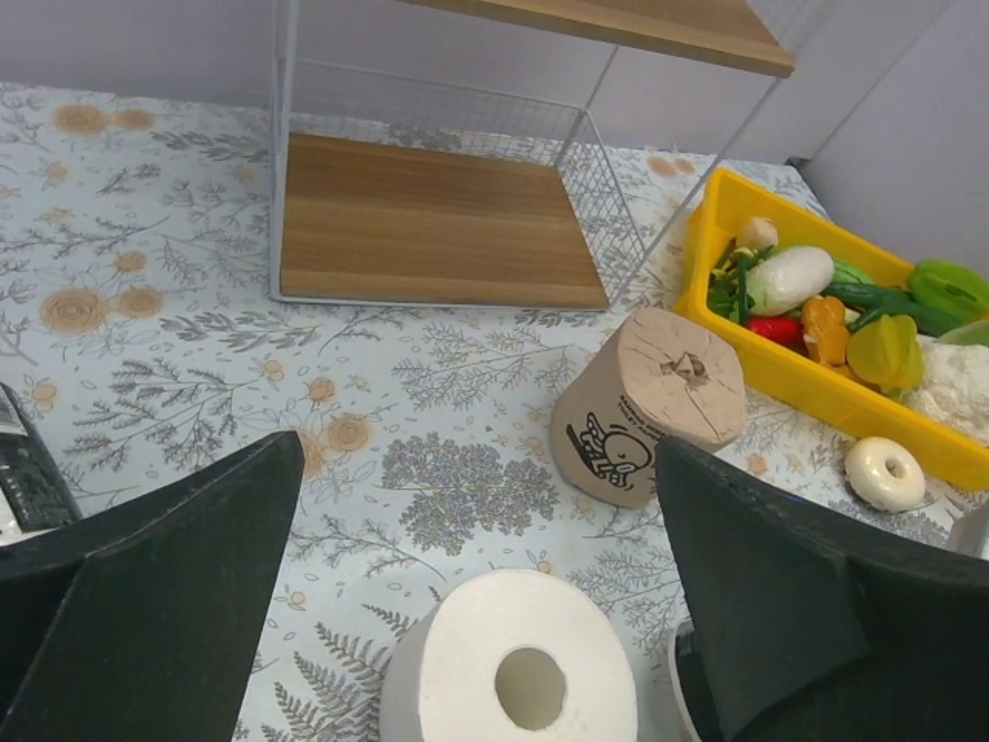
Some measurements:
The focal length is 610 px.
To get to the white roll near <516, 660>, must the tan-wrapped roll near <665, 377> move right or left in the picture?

left

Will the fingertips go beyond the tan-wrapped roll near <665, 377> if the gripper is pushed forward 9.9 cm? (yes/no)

no

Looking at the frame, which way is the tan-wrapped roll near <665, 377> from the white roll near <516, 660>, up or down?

up

